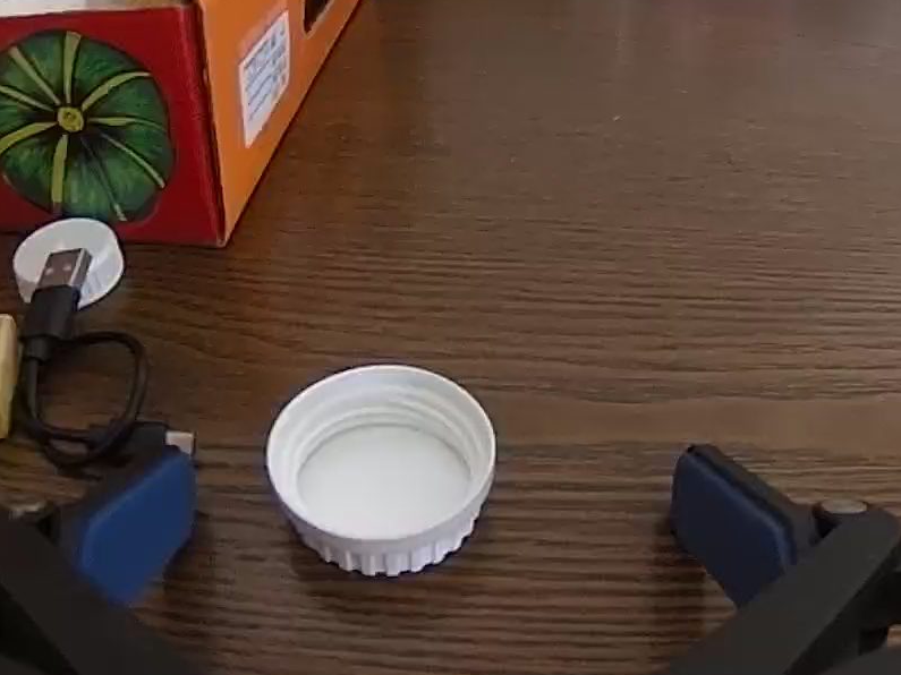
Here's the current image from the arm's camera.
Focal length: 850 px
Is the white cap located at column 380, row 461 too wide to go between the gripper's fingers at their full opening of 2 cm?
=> Yes
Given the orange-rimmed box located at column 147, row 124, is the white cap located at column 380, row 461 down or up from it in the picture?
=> down
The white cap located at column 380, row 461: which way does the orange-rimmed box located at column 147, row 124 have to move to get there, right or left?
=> right
